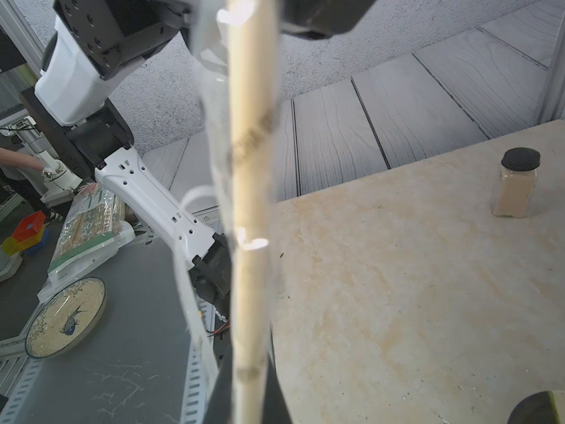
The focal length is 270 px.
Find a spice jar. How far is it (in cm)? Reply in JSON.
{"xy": [519, 166], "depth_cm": 41.1}
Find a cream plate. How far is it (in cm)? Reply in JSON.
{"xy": [68, 316], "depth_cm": 59.3}
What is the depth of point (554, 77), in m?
0.562
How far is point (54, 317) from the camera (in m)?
0.590
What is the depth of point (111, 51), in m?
0.218
